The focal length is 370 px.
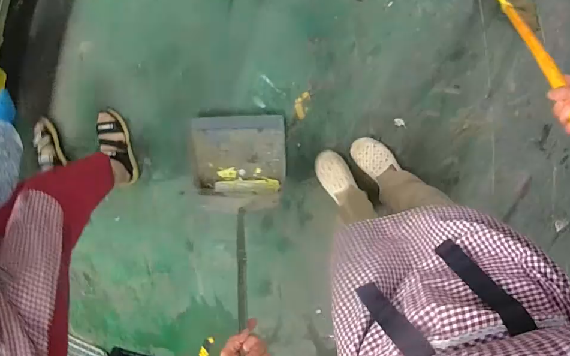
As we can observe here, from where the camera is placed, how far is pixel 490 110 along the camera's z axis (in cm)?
99.0

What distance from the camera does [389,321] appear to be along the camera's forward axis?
1.455 ft

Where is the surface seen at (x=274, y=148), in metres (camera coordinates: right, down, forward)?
(-0.027, -0.078, 0.990)

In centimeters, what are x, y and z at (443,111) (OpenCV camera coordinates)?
(46.3, -19.1, 100.1)

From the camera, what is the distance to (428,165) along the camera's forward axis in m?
1.062

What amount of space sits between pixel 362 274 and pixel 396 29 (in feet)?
2.250

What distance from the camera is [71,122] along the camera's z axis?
980 mm

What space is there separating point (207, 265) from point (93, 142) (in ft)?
1.741

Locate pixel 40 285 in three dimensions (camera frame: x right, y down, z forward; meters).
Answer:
(-0.422, 0.191, 0.512)

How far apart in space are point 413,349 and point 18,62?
1321mm

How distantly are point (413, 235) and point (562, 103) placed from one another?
33.7 centimetres

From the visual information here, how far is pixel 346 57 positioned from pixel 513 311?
2.592ft

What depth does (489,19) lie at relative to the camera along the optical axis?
888 mm

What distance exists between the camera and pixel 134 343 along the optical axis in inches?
51.35

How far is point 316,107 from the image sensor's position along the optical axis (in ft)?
3.354

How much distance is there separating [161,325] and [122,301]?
171 millimetres

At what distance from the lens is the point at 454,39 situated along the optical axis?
0.904 m

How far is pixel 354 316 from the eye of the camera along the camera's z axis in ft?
1.686
